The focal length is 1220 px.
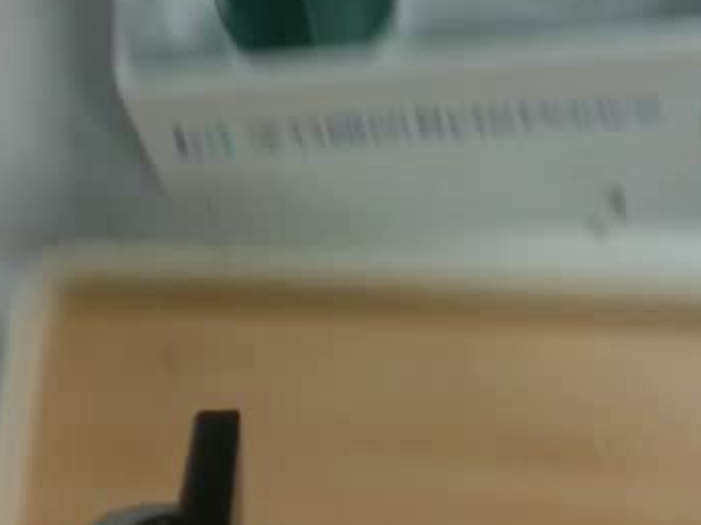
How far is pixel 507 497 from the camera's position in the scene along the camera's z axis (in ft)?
1.261

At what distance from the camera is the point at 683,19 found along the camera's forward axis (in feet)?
1.337

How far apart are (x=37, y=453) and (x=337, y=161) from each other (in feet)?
0.442

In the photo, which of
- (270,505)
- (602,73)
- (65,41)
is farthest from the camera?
(65,41)

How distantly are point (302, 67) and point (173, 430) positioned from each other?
0.130 m

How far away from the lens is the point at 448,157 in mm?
388

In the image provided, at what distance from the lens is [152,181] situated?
1.379 feet

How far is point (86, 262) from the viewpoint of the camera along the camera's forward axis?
1.326ft

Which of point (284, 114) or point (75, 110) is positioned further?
point (75, 110)

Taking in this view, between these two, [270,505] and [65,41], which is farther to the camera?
[65,41]

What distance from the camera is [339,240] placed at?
41.2 centimetres

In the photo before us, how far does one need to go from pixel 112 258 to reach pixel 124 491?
7.6 cm

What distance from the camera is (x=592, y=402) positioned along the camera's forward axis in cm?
39.2

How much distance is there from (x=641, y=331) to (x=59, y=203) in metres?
0.199

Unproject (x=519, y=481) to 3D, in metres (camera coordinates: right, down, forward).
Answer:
(0.052, 0.068, 0.386)

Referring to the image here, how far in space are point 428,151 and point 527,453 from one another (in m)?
0.100

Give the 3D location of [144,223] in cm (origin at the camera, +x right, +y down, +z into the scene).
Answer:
(-7.0, -1.3, 41.6)

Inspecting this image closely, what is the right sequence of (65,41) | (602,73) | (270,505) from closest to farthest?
(602,73) → (270,505) → (65,41)

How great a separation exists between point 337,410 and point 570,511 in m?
0.078

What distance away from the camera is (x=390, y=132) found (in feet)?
1.208

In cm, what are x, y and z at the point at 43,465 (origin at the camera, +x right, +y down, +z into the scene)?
(-9.8, 6.5, 39.2)

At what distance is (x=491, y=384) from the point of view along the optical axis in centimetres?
39.5

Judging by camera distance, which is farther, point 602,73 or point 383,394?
point 383,394
